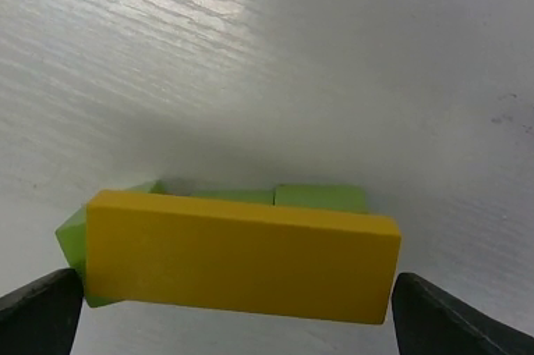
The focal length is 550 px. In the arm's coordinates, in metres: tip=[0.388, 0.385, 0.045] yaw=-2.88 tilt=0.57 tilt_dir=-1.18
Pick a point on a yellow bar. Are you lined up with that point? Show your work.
Yellow bar: pixel (169, 249)
Going straight down, the gripper lands at: (233, 284)
Gap right in the image: about -0.012 m
Gap up in the image: about 0.017 m
Image right, in the arm's axes = (cos(yaw), sin(yaw)) = (cos(-2.88), sin(-2.88)) = (-0.966, -0.259)
Image up, in the arm's axes = (-sin(yaw), cos(yaw)) = (0.259, -0.966)
Move = gap right * image right + gap up * image up = -0.012 * (-0.966, -0.259) + 0.017 * (0.259, -0.966) = (0.016, -0.013) m
New position = tip + move = (0.388, 0.385) + (0.016, -0.013) = (0.404, 0.372) m
Distance to move = sqrt(0.016^2 + (-0.013)^2) = 0.021 m
Lined up (within 0.02 m)? 0.021 >= 0.02, so no
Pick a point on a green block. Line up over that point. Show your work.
Green block: pixel (343, 198)
Going straight down, the gripper lands at: (233, 284)
Gap right in the image: about 0.029 m
Gap up in the image: about 0.020 m
Image right, in the arm's axes = (cos(yaw), sin(yaw)) = (cos(-2.88), sin(-2.88)) = (-0.966, -0.259)
Image up, in the arm's axes = (-sin(yaw), cos(yaw)) = (0.259, -0.966)
Move = gap right * image right + gap up * image up = 0.029 * (-0.966, -0.259) + 0.020 * (0.259, -0.966) = (-0.023, -0.027) m
New position = tip + move = (0.388, 0.385) + (-0.023, -0.027) = (0.365, 0.358) m
Distance to move = sqrt((-0.023)^2 + (-0.027)^2) = 0.035 m
Lined up already (within 0.02 m)? 0.035 >= 0.02, so no
